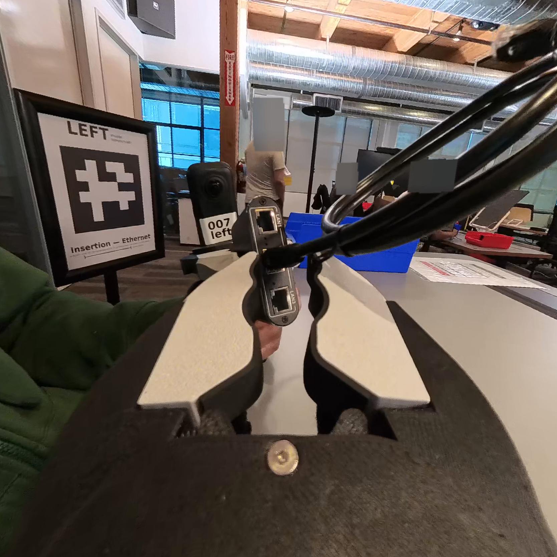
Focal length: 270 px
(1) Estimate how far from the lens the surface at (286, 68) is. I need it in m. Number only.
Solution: 4.56
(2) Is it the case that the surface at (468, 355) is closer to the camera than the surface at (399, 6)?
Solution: yes
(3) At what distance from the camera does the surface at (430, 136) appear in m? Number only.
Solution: 0.11
